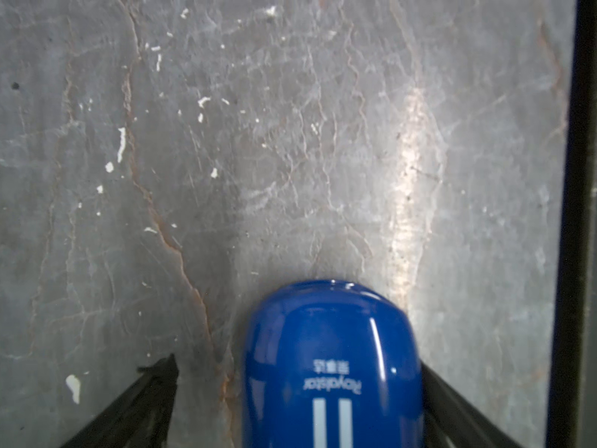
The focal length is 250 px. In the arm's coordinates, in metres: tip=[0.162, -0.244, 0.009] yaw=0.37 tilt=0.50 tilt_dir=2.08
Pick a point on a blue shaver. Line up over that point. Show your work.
Blue shaver: pixel (331, 369)
Where the gripper would land: (286, 368)
Offset right in the image ≈ 0.015 m
Offset up in the image ≈ 0.013 m
Image right, in the arm's axes = (cos(yaw), sin(yaw)) = (cos(0.37), sin(0.37)) = (0.932, 0.362)
Image up, in the arm's axes = (-sin(yaw), cos(yaw)) = (-0.362, 0.932)
Move = offset right × image right + offset up × image up = 0.015 × (0.932, 0.362) + 0.013 × (-0.362, 0.932) = (0.009, 0.018) m
Goal = tip + move = (0.162, -0.244) + (0.009, 0.018) = (0.171, -0.226) m
Length of the move = √(0.009² + 0.018²) = 0.02012 m
Lined up before moving (within 0.02 m)? 0.02012 ≥ 0.02, so no
